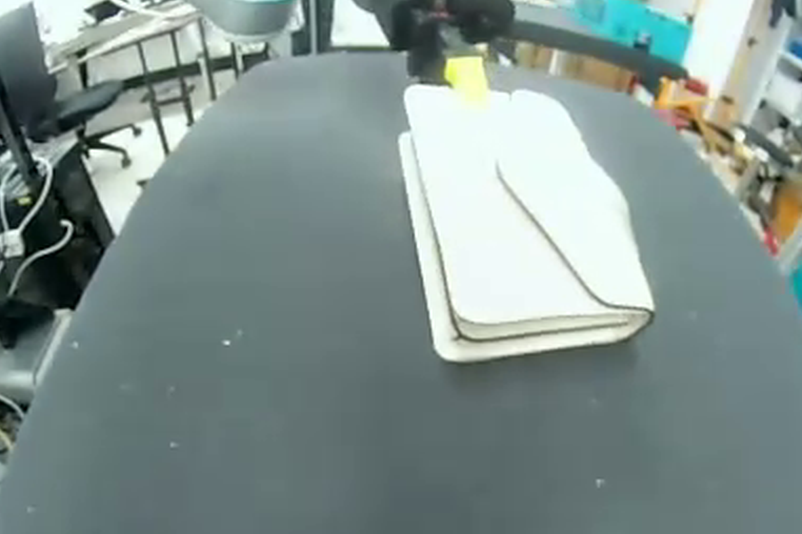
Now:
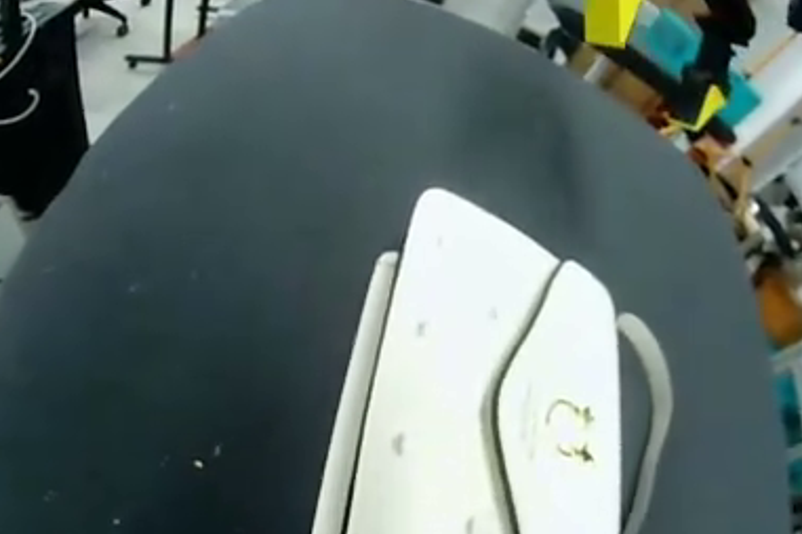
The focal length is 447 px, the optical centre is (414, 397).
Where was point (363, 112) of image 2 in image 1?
[317, 138]
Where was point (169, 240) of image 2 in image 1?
[197, 238]
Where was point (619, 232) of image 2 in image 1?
hidden
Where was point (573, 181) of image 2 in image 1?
hidden
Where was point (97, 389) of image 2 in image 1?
[159, 322]
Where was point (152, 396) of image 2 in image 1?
[195, 315]
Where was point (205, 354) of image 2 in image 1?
[228, 286]
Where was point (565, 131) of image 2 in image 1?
hidden
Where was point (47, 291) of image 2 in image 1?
[119, 284]
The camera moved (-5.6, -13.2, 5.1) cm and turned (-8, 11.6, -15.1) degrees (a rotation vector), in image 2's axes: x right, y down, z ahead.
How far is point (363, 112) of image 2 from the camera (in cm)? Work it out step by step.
In image 1: (317, 138)
Lens distortion: too large to triangulate
Depth by eye: about 29.0 cm
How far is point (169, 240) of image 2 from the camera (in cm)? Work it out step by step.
In image 1: (197, 238)
Lens distortion: too large to triangulate
Depth by eye: about 20.2 cm
